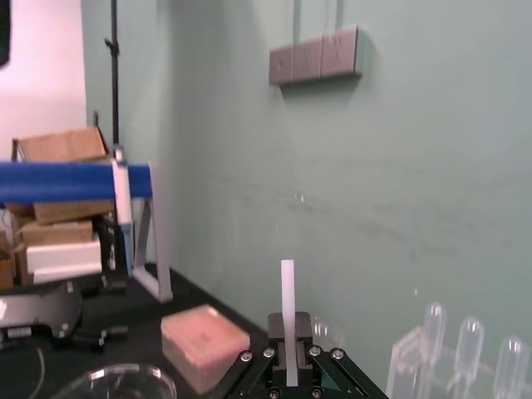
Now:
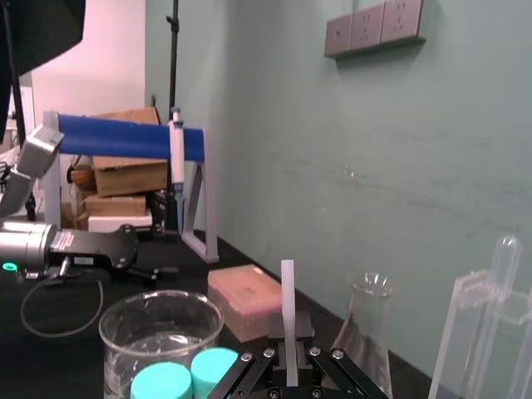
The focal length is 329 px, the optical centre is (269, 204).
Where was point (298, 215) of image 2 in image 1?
[252, 238]
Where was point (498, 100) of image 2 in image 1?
[427, 133]
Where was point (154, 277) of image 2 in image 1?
[101, 342]
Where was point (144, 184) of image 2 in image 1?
[89, 208]
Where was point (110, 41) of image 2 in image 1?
[43, 55]
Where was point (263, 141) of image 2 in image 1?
[213, 164]
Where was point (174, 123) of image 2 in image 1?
[118, 162]
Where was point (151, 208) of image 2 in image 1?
[99, 232]
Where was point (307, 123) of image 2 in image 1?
[256, 148]
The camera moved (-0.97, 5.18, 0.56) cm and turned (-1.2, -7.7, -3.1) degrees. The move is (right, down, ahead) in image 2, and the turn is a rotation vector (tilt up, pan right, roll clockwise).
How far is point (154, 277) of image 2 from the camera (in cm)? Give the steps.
Match in image 1: (101, 342)
Lens distortion: small
Without the rotation = (101, 342) rotated by (1.2, 7.7, 3.1) degrees = (148, 319)
Parallax in y = 319 - 277 = 42 px
Pixels from centre = 319 - 204 = 115 px
Depth = (focal length · move down - pixels from centre · move ahead) / parallax = (329 · 5.18 - 115 · 0.56) / 42 = (1704.22 - 64.4) / 42 = 1639.82 / 42 = 39.0 cm
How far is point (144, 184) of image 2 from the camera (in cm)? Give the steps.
Match in image 1: (89, 208)
Lens distortion: small
Without the rotation = (89, 208) rotated by (1.2, 7.7, 3.1) degrees = (143, 193)
Parallax in y = 193 - 184 = 9 px, too small to triangulate
Depth ≈ 185.2 cm
